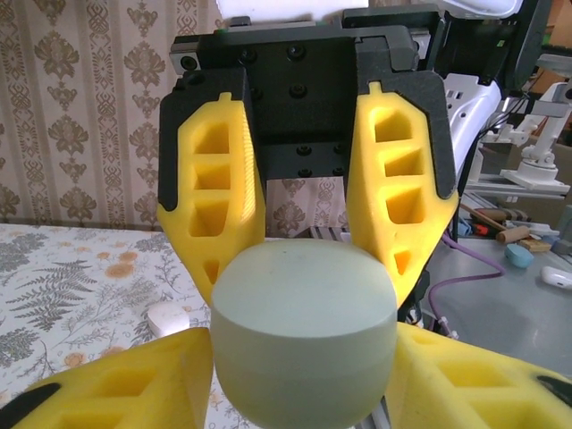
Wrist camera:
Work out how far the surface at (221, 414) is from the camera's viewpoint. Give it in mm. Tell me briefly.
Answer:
Maybe 343mm.
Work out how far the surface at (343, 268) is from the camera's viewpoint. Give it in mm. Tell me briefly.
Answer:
Maybe 80mm.
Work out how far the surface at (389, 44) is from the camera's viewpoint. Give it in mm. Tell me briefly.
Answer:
Maybe 107mm.
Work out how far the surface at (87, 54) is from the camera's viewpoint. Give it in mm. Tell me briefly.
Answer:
Maybe 580mm.
